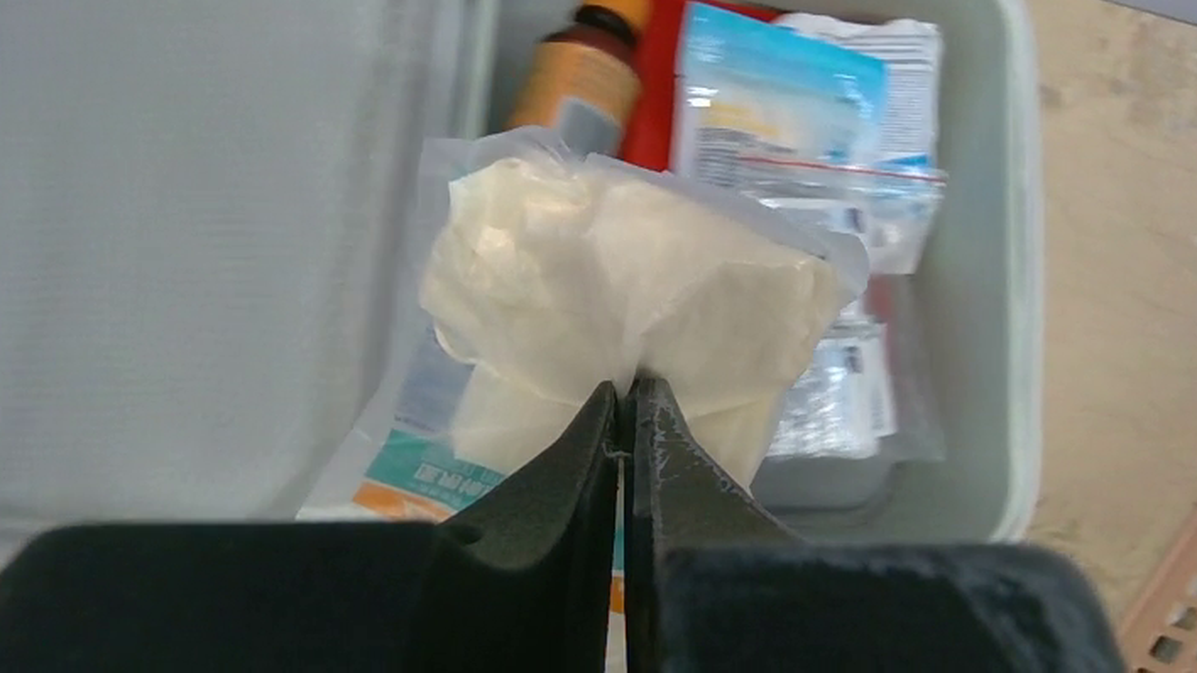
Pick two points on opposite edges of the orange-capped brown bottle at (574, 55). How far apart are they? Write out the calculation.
Actual size ≈ 4.1 cm
Endpoints: (539, 42), (640, 81)
Size in the image = √((640 − 539)² + (81 − 42)²) = 108 px
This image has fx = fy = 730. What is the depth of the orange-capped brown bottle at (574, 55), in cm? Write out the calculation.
Distance from the camera = focal length × actual size ÷ size in the image = 730 × 4.1 ÷ 108 = 27.7 cm
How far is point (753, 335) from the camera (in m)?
0.145
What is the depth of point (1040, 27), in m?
0.422
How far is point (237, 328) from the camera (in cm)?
19.9
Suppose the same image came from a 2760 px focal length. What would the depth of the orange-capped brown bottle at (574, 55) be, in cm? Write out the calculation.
Distance from the camera = focal length × actual size ÷ size in the image = 2760 × 4.1 ÷ 108 = 104.8 cm
